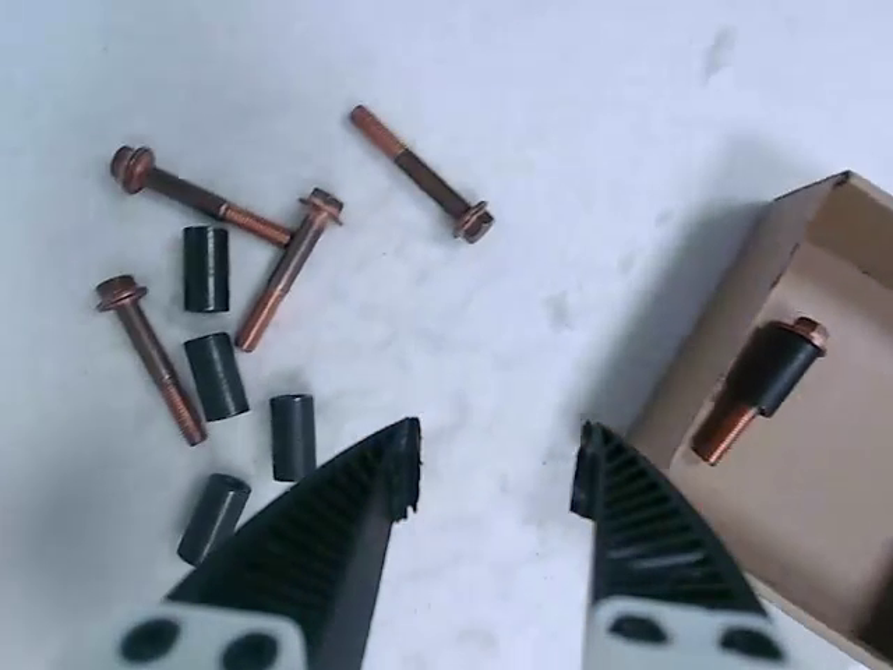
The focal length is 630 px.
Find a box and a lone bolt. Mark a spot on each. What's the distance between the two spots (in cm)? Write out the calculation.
Box: at (851, 489), depth ≈ 27.2 cm
Lone bolt: at (420, 173), depth ≈ 24.9 cm
Difference across the image ≈ 22.5 cm
Depth difference = 27.2 - 24.9 = 2.3 cm
Distance = √(difference across the image² + depth difference²) = √(22.5² + 2.3²) = 22.6 cm
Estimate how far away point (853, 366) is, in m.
0.270
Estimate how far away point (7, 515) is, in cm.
25.2
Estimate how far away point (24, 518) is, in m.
0.252
